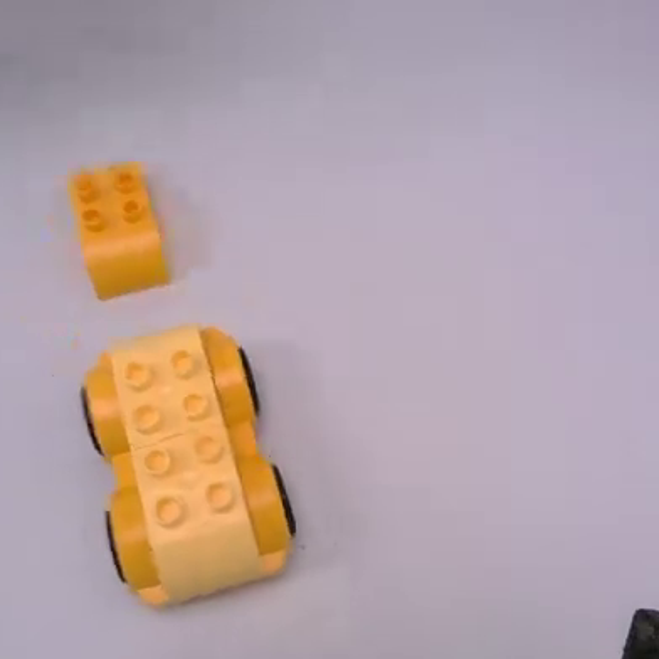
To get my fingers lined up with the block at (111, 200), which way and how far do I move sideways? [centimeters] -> left: 7.8
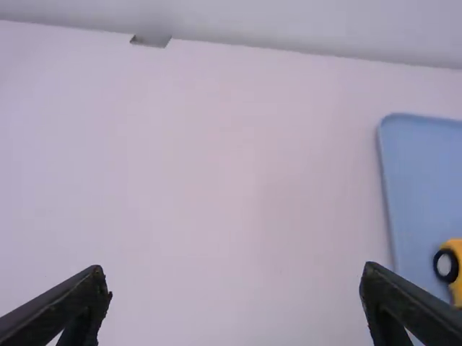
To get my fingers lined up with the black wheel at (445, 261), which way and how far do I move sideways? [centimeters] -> right: 18.3
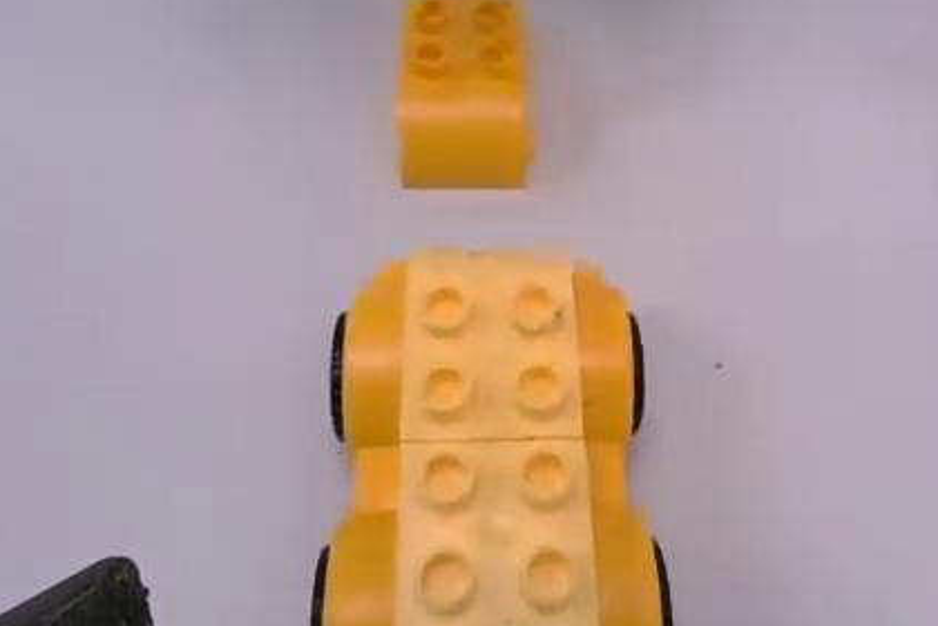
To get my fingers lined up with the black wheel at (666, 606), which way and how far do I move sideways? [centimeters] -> right: 1.5
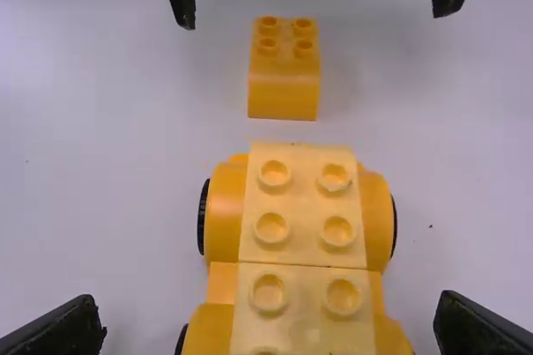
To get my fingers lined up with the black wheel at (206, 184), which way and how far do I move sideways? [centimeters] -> left: 1.9
